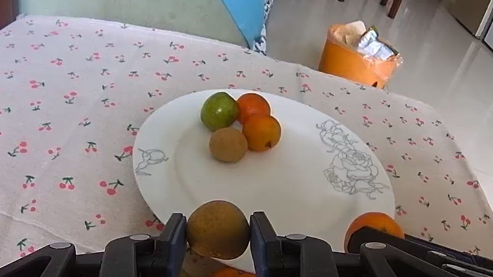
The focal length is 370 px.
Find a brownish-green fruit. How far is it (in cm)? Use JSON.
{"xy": [218, 228], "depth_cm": 13.8}
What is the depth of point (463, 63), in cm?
190.9
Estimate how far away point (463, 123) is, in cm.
133.1
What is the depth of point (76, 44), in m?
0.391
